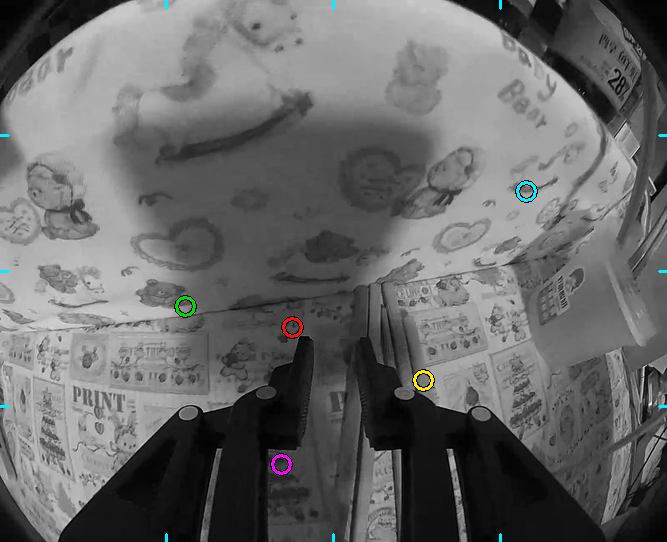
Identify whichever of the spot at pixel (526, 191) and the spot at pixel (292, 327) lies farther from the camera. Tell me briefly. Looks like the spot at pixel (292, 327).
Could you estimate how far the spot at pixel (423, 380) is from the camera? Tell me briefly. 13.0 centimeters from the camera.
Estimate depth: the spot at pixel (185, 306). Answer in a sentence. It's 12.3 centimeters away.
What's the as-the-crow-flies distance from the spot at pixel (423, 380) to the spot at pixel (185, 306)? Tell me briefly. Roughly 13.9 centimeters.
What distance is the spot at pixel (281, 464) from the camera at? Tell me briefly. 10.4 centimeters from the camera.
